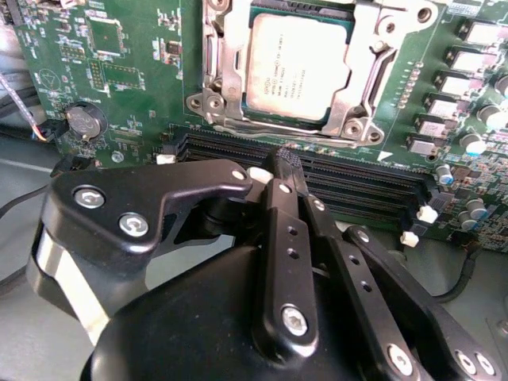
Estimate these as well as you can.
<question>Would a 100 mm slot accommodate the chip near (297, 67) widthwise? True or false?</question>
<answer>true</answer>
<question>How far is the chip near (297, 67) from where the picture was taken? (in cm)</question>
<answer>roughly 13.7 cm</answer>
